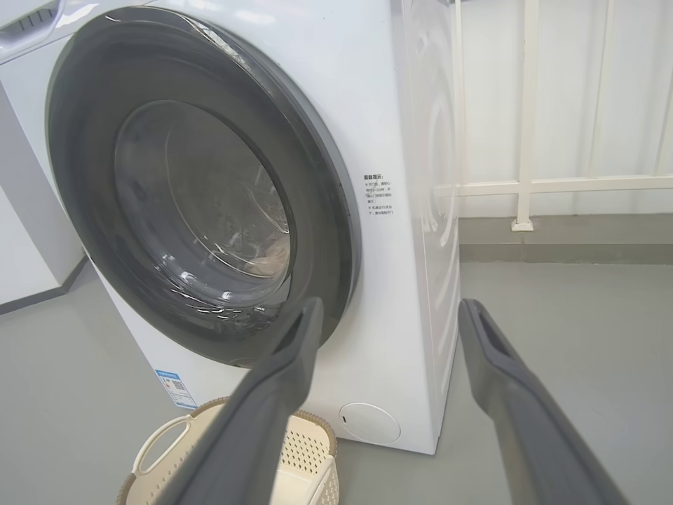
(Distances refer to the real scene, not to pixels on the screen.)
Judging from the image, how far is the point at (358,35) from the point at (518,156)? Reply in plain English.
1025 mm or so.

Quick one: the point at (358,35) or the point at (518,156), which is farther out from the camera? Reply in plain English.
The point at (518,156) is deeper.

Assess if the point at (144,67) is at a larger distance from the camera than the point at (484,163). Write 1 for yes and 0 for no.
0

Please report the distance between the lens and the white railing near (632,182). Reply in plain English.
It's 1003 mm away.

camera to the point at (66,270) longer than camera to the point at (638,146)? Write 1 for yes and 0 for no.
1

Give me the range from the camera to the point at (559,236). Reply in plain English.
The depth is 1060 mm.

